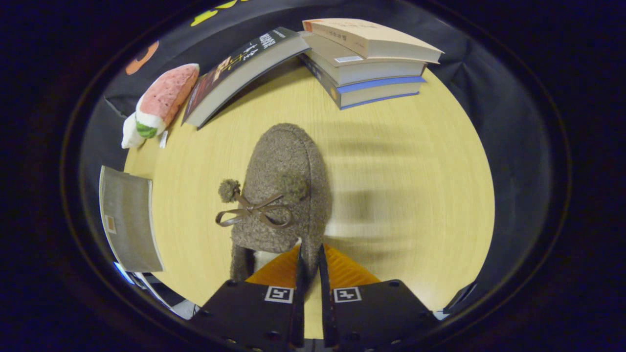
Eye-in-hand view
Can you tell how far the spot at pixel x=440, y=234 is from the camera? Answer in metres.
approx. 0.147 m

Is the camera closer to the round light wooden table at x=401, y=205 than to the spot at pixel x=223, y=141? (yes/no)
yes

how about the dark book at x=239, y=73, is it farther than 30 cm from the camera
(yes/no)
no

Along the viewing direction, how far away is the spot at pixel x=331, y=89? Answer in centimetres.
approx. 19.1 cm

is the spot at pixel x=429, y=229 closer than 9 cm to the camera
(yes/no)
no

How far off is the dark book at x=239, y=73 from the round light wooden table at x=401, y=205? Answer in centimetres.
approx. 30.2 cm

